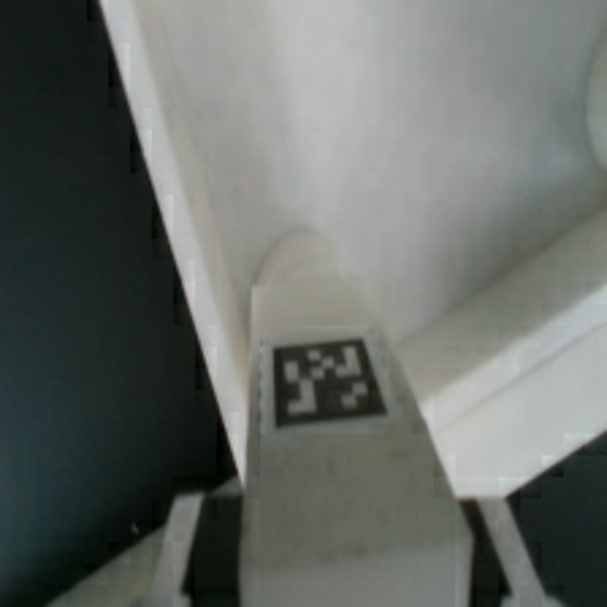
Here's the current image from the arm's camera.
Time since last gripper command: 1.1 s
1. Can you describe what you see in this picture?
A pale finger-like part with a square black-and-white marker reaches into a white, walled container against a dark background.
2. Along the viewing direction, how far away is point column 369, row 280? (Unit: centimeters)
About 14.4 centimeters
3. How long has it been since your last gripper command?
1.1 s
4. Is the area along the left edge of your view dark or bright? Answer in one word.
Dark
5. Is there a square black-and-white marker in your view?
Yes, there is.
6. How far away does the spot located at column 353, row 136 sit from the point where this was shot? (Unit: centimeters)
About 13.5 centimeters
